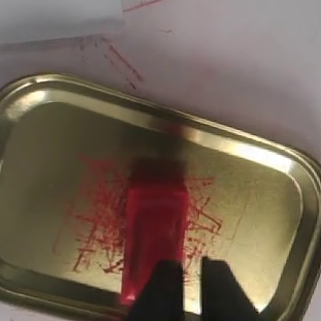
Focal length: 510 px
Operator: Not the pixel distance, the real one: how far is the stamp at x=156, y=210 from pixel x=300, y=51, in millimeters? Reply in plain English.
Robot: Going straight from the stamp at x=156, y=210 to pixel x=300, y=51 covers 80 mm.
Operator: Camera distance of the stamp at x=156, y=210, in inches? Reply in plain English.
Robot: The distance between the lens and the stamp at x=156, y=210 is 6.8 in.
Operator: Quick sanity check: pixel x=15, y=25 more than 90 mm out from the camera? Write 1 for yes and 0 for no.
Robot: 1
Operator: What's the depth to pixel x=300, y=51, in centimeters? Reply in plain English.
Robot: Pixel x=300, y=51 sits 18.7 cm from the camera.
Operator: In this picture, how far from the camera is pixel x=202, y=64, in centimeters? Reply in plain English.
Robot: From the viewpoint of this photo, pixel x=202, y=64 is 18.6 cm away.
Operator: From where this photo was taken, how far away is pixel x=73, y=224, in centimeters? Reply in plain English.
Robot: In camera coordinates, pixel x=73, y=224 has a depth of 18.8 cm.
